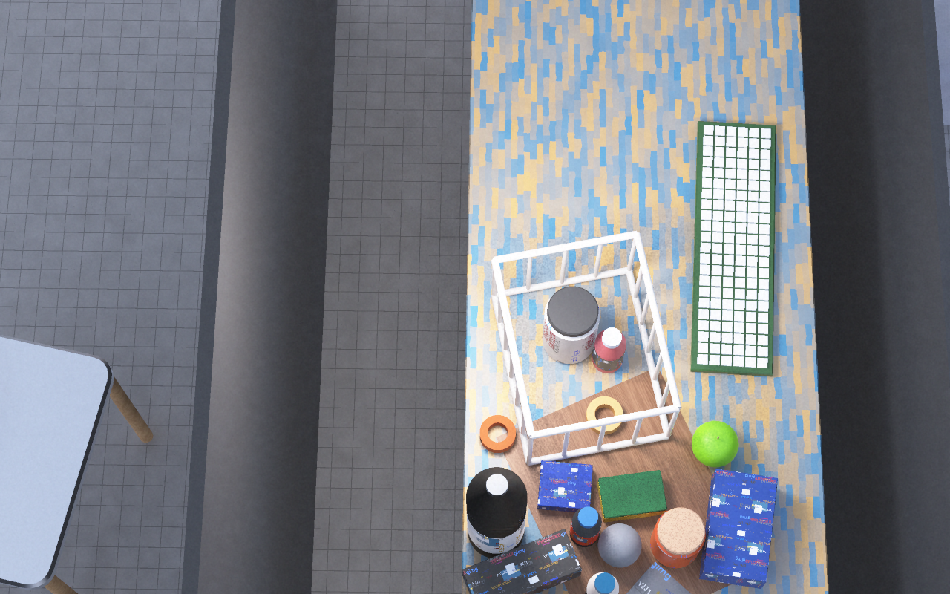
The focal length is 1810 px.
Prompt: I want to know how far the box near <738, 529> is from the jar near <677, 537>. (Unit: metres)
Response: About 0.1 metres

Prompt: Estimate the distance from the camera to the ball near <620, 545>. (Unit: metres)
Response: About 2.7 metres

Prompt: What's the range from the camera to the jar near <677, 537>, in metres?
Response: About 2.7 metres

Prompt: quick q: the spot at pixel <557, 548> farther from cam than the spot at pixel <455, 554>?
Response: No

